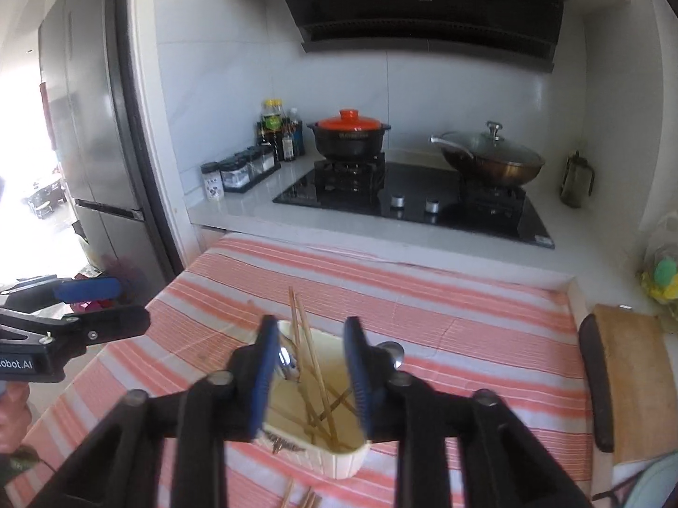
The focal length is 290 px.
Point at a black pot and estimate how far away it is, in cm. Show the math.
Location: (341, 145)
Opposite edges: (315, 142), (382, 142)
Span in pixels = 382 - 315 = 67 px
Real span ~ 19.8 cm
Depth = focal length * real span / span in pixels = 290 * 19.8 / 67 = 85.7 cm
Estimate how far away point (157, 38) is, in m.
0.54
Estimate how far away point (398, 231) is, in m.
0.62
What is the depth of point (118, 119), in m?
0.66
